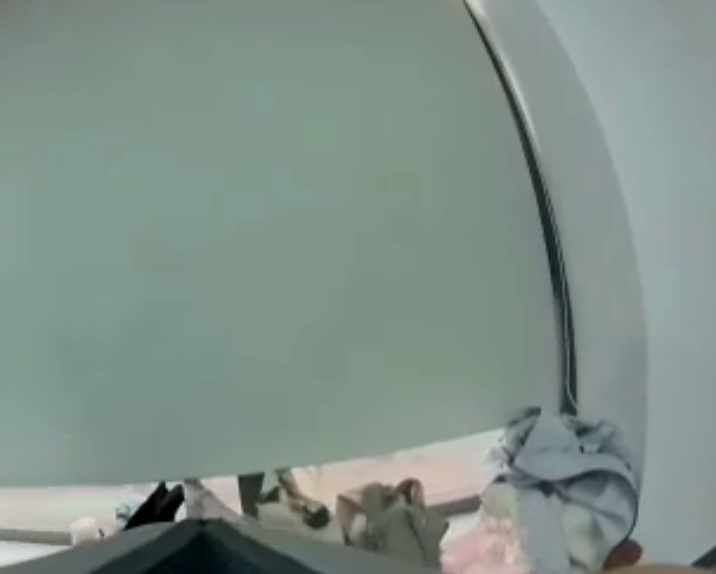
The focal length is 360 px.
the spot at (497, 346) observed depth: 99.3 cm
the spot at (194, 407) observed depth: 74.5 cm
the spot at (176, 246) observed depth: 78.5 cm
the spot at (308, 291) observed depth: 86.3 cm
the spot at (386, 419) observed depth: 88.1 cm
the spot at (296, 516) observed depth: 56.9 cm
